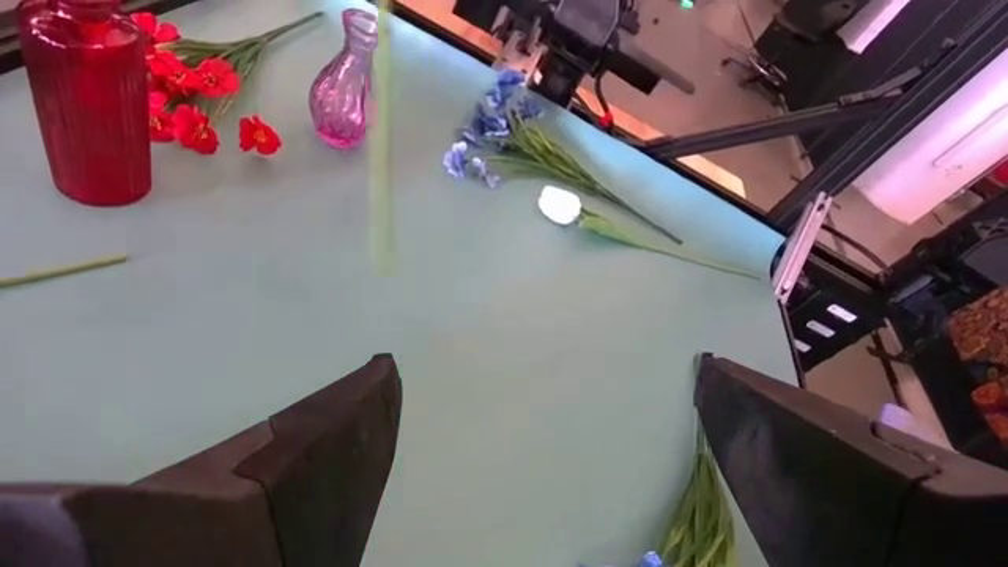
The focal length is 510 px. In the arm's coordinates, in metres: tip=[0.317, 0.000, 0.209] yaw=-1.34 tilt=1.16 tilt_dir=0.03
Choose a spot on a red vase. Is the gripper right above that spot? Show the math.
Red vase: at (82, 40)
Where the gripper would land: below the image
Offset right in the image: about -0.206 m
Offset up in the image: about 0.209 m
Image right, in the arm's axes = (cos(yaw), sin(yaw)) = (cos(-1.34), sin(-1.34)) = (0.229, -0.973)
Image up, in the arm's axes = (-sin(yaw), cos(yaw)) = (0.973, 0.229)
Move = offset right * image right + offset up * image up = -0.206 * (0.229, -0.973) + 0.209 * (0.973, 0.229) = (0.156, 0.248) m
Goal = tip + move = (0.317, 0.000) + (0.156, 0.248) = (0.473, 0.248) m
Length of the move = sqrt(0.156^2 + 0.248^2) = 0.293 m
Lined up (within 0.02 m)? 0.293 >= 0.02, so no
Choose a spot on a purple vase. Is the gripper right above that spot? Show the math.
Purple vase: at (340, 87)
Where the gripper would land: below the image
Offset right in the image: about -0.098 m
Offset up in the image: about 0.354 m
Image right, in the arm's axes = (cos(yaw), sin(yaw)) = (cos(-1.34), sin(-1.34)) = (0.229, -0.973)
Image up, in the arm's axes = (-sin(yaw), cos(yaw)) = (0.973, 0.229)
Move = offset right * image right + offset up * image up = -0.098 * (0.229, -0.973) + 0.354 * (0.973, 0.229) = (0.322, 0.176) m
Goal = tip + move = (0.317, 0.000) + (0.322, 0.176) = (0.639, 0.176) m
Length of the move = sqrt(0.322^2 + 0.176^2) = 0.367 m
Lined up (within 0.02 m)? 0.367 >= 0.02, so no
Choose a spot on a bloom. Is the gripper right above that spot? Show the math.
Bloom: at (214, 71)
Where the gripper would land: below the image
Offset right in the image: about -0.190 m
Offset up in the image: about 0.340 m
Image right, in the arm's axes = (cos(yaw), sin(yaw)) = (cos(-1.34), sin(-1.34)) = (0.229, -0.973)
Image up, in the arm's axes = (-sin(yaw), cos(yaw)) = (0.973, 0.229)
Move = offset right * image right + offset up * image up = -0.190 * (0.229, -0.973) + 0.340 * (0.973, 0.229) = (0.287, 0.263) m
Goal = tip + move = (0.317, 0.000) + (0.287, 0.263) = (0.604, 0.263) m
Length of the move = sqrt(0.287^2 + 0.263^2) = 0.389 m
Lined up (within 0.02 m)? 0.389 >= 0.02, so no
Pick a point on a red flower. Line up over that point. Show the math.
Red flower: at (194, 131)
Where the gripper would land: below the image
Offset right in the image: about -0.183 m
Offset up in the image: about 0.287 m
Image right, in the arm's axes = (cos(yaw), sin(yaw)) = (cos(-1.34), sin(-1.34)) = (0.229, -0.973)
Image up, in the arm's axes = (-sin(yaw), cos(yaw)) = (0.973, 0.229)
Move = offset right * image right + offset up * image up = -0.183 * (0.229, -0.973) + 0.287 * (0.973, 0.229) = (0.237, 0.244) m
Goal = tip + move = (0.317, 0.000) + (0.237, 0.244) = (0.554, 0.244) m
Length of the move = sqrt(0.237^2 + 0.244^2) = 0.340 m
Lined up already (within 0.02 m)? 0.340 >= 0.02, so no
